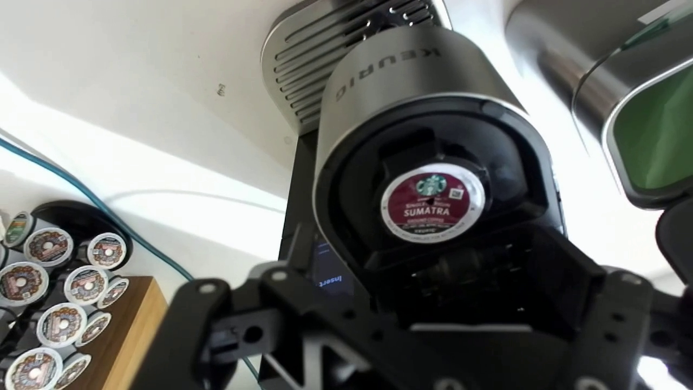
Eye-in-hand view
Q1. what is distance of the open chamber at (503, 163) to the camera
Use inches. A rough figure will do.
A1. The open chamber at (503, 163) sits about 8 inches away.

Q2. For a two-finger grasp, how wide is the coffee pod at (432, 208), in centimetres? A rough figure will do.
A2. Probably around 5 centimetres.

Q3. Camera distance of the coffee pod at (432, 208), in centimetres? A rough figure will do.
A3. It's roughly 20 centimetres from the lens.

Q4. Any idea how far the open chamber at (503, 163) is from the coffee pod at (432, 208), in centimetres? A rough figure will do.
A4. It's about 4 centimetres.

